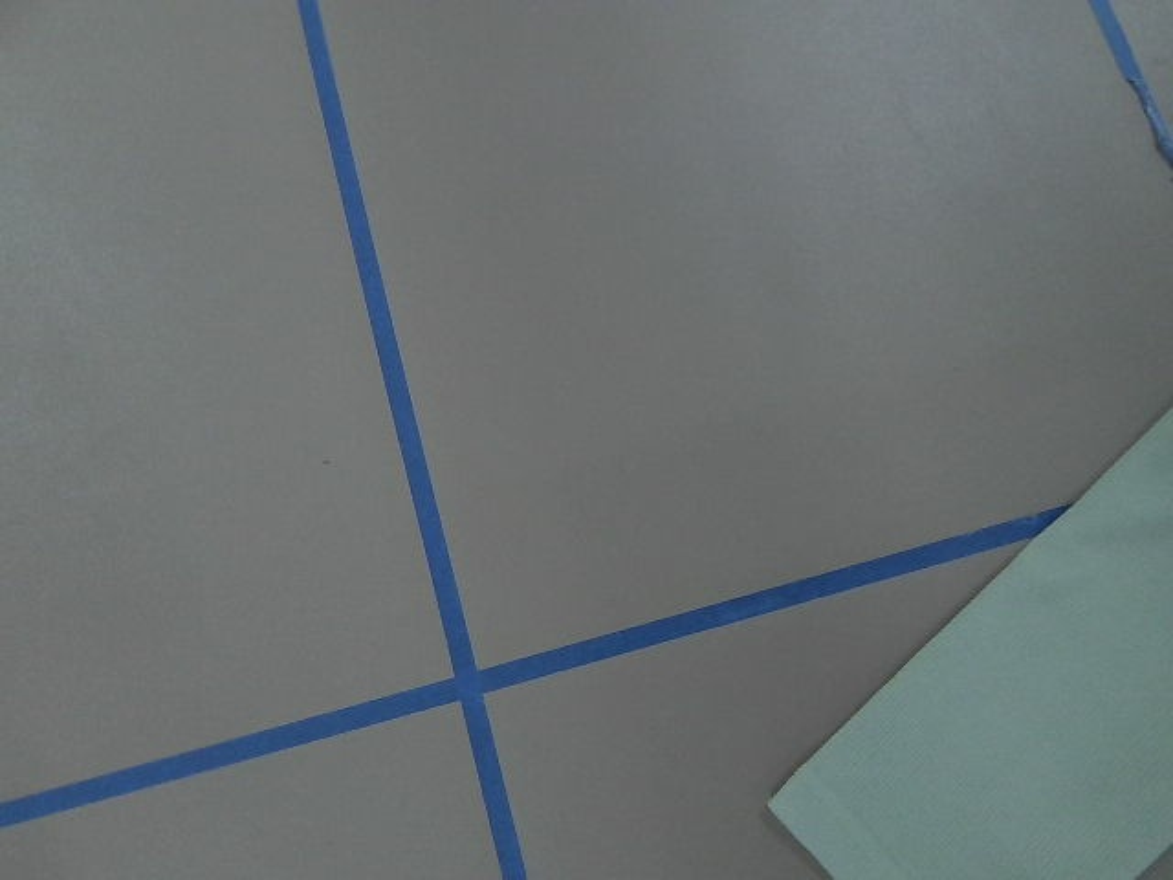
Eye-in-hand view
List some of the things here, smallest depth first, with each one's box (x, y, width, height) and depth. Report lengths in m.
blue tape: [0, 680, 458, 147], 0.367 m
light green cloth: [770, 412, 403, 468], 0.369 m
blue tape: [299, 0, 227, 880], 0.373 m
blue tape: [482, 506, 585, 187], 0.374 m
blue tape: [1089, 0, 84, 167], 0.438 m

